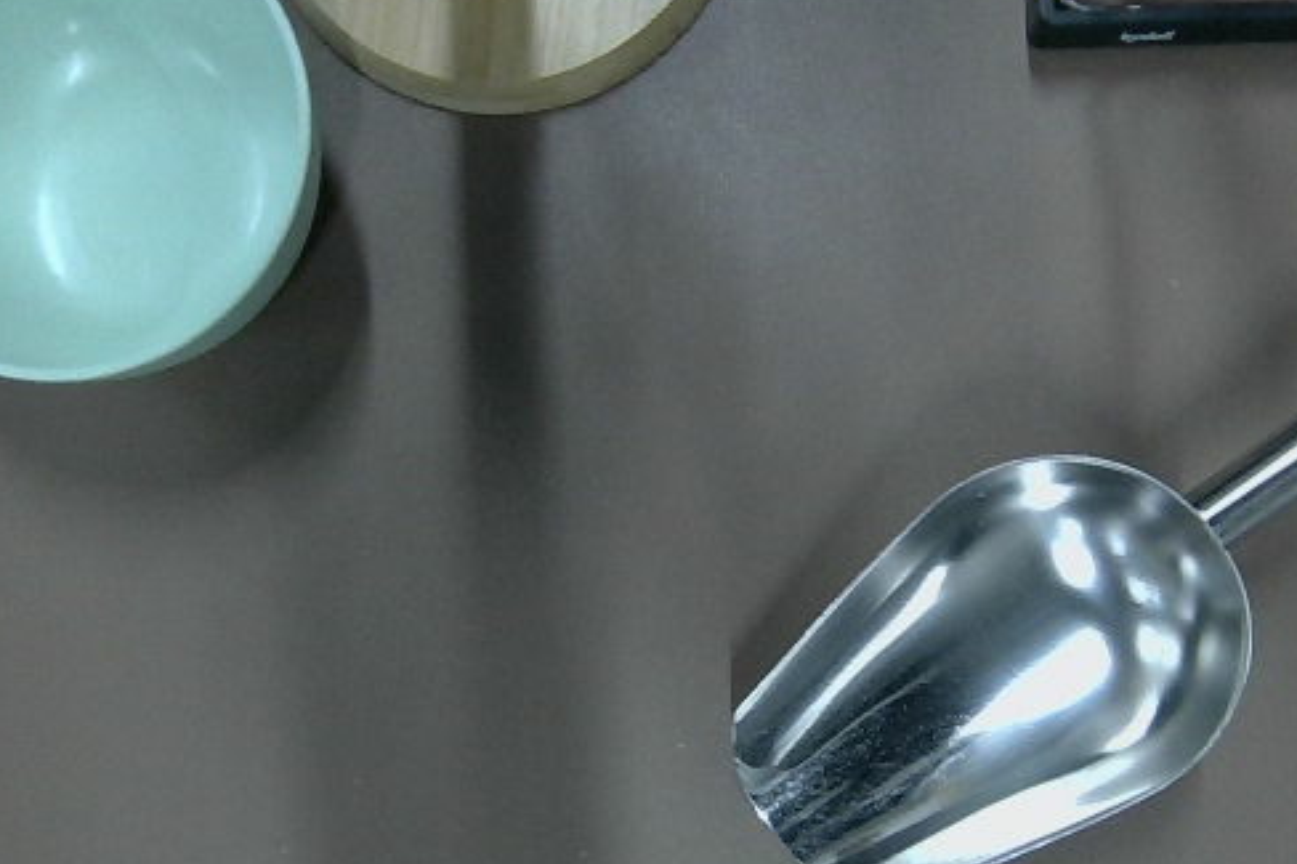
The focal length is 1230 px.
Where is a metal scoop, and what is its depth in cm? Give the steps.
Pixel: (1032, 663)
Opposite edges: (1087, 458), (1222, 727)
Span in pixels = √((1222 − 1087)² + (727 − 458)²) = 301 px
Actual span ≈ 7.9 cm
Depth = focal length × actual span ÷ span in pixels = 1230 × 7.9 ÷ 301 = 32.3 cm
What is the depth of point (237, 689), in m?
0.38
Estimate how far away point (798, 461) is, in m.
0.37
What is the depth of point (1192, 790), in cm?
36.2
